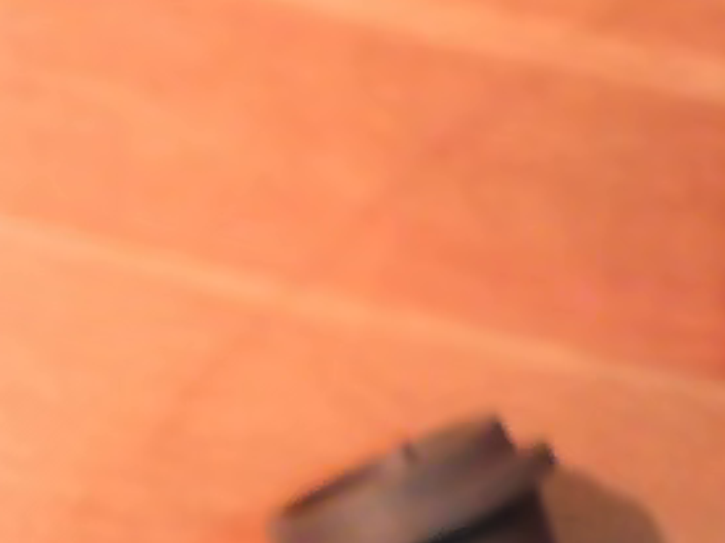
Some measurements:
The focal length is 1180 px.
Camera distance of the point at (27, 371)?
0.153 meters or so.
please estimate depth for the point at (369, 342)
Depth: 0.160 meters.
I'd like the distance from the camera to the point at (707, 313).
Looks like 0.168 meters.
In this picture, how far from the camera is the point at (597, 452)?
About 0.157 meters from the camera.
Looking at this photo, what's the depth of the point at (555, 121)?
That's 0.179 meters.
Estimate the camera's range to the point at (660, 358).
About 0.164 meters from the camera.
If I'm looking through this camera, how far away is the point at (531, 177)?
Roughly 0.174 meters.
